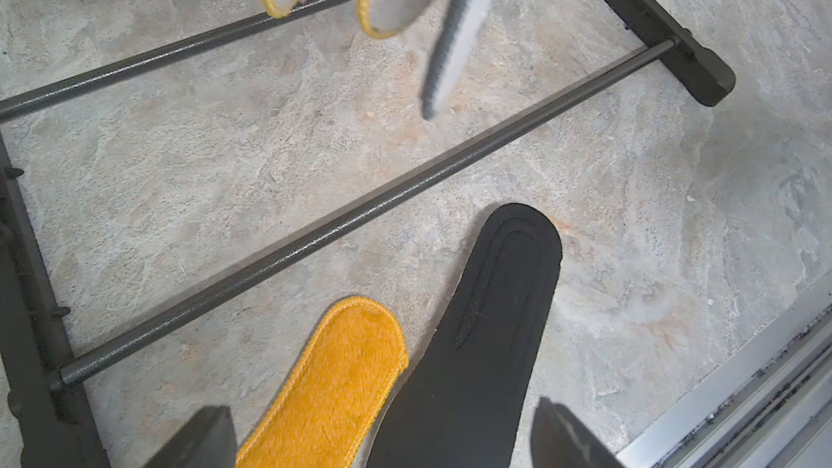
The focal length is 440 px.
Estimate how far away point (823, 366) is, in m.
0.33
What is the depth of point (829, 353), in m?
0.34
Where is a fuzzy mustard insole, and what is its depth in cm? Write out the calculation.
Pixel: (301, 449)
Edge pixels: (270, 408), (357, 452)
Apparent size = √((357 - 270)² + (452 - 408)²) = 97 px
True size ≈ 5.7 cm
Depth = focal length · true size / apparent size = 440 · 5.7 / 97 = 25.9 cm
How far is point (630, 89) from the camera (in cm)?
41.7
